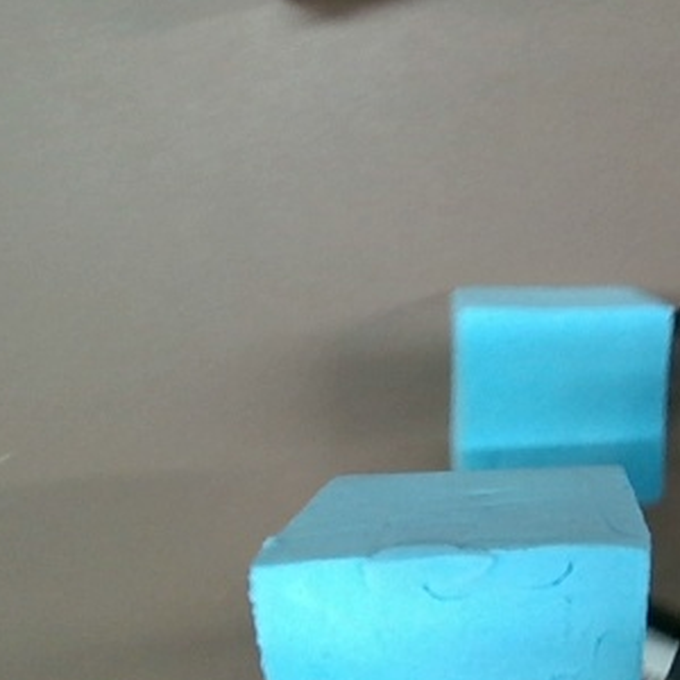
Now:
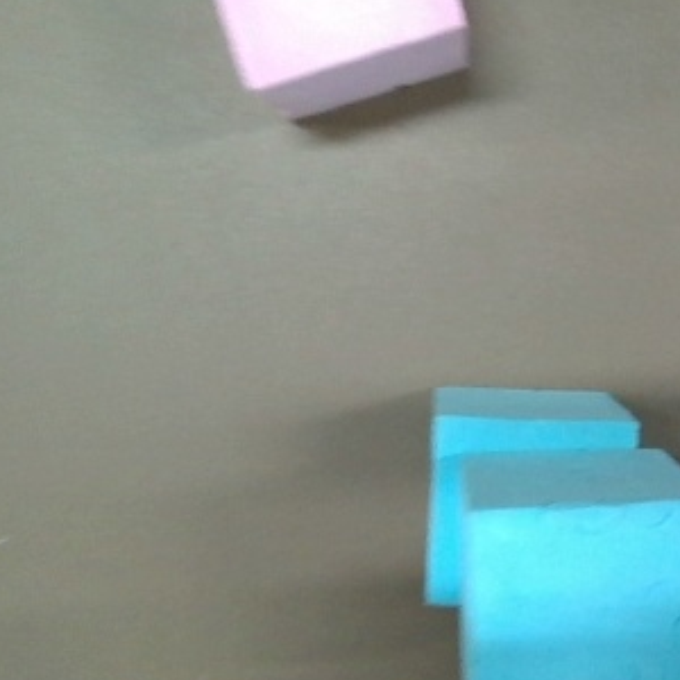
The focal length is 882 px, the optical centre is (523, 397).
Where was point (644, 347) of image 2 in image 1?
[666, 234]
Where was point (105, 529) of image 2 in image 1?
[111, 443]
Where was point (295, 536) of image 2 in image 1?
[309, 443]
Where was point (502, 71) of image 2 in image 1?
out of view
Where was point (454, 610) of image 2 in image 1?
hidden
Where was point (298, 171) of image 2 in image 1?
[294, 53]
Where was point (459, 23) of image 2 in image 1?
out of view
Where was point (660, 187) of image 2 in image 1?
[679, 60]
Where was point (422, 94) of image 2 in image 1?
out of view
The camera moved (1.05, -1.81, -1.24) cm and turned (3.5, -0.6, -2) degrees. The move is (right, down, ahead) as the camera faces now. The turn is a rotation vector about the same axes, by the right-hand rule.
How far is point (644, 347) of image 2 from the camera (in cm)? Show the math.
In image 1: (666, 234)
Lens distortion: small
Corrected for the turn = (666, 234) rotated by (-3.5, 0.6, 2) degrees = (679, 294)
Parallax in y = 294 − 347 = -53 px
Pixels from centre = 294 − 397 = -103 px
Depth = (focal length × move down − pixels from centre × move ahead) / parallax = (882 × (-1.81) − (-103) × (-1.24)) / (-53) = (-1596.42 − 127.72) / (-53) = -1724.14 / (-53) = 32.5 cm
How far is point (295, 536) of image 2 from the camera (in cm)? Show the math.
In image 1: (309, 443)
Lens distortion: small
Corrected for the turn = (309, 443) rotated by (-3.5, 0.6, 2) degrees = (315, 490)
Parallax in y = 490 − 536 = -46 px
Pixels from centre = 490 − 397 = 93 px
Depth = (focal length × move down − pixels from centre × move ahead) / parallax = (882 × (-1.81) − 93 × (-1.24)) / (-46) = (-1596.42 − (-115.32)) / (-46) = -1481.1 / (-46) = 32.2 cm
